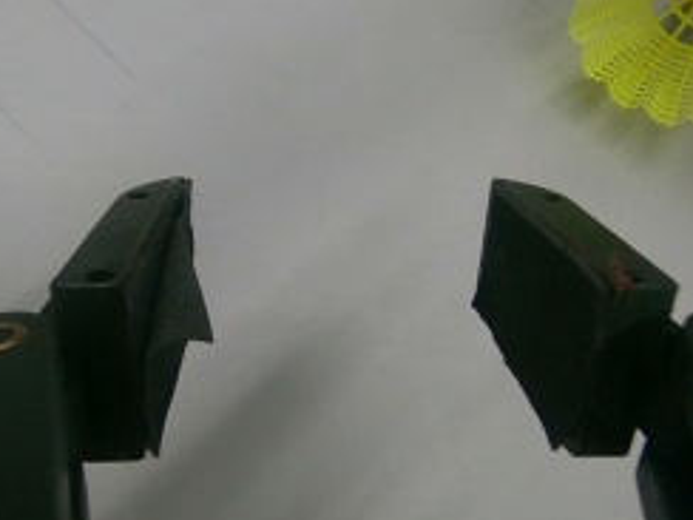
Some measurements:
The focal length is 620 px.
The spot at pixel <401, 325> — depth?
149 mm
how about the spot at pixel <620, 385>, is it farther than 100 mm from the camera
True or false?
False
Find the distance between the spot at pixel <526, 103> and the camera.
186 mm
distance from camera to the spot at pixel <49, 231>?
137 mm
